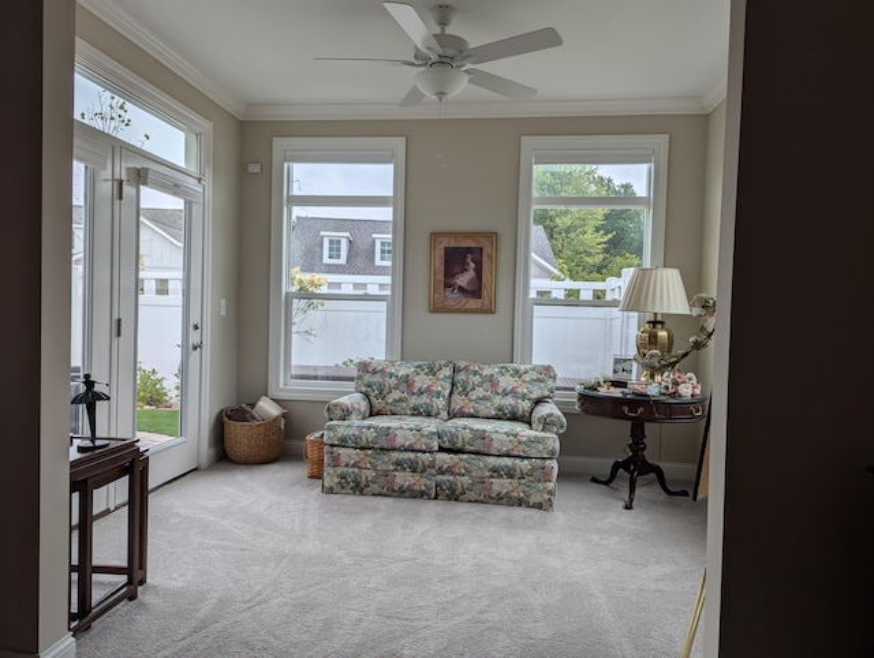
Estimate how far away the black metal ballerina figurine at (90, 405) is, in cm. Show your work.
Opposite edges: (86, 373), (100, 448)
True span ≈ 29.4 cm
Span in the image = sqrt((100 - 86)^2 + (448 - 373)^2) = 76 px
Focal length ≈ 640 px
Depth = focal length * true span / span in the image = 640 * 29.4 / 76 = 247.6 cm
